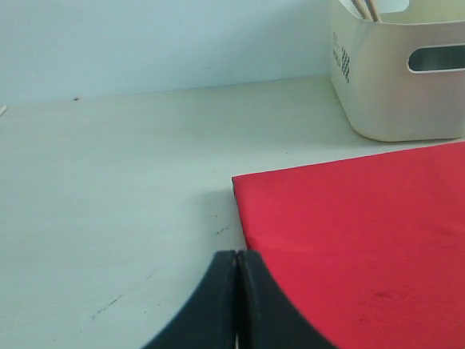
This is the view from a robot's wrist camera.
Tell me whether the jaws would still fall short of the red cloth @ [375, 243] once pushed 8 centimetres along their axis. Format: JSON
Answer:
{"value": true}
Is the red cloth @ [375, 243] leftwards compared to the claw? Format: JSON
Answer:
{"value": false}
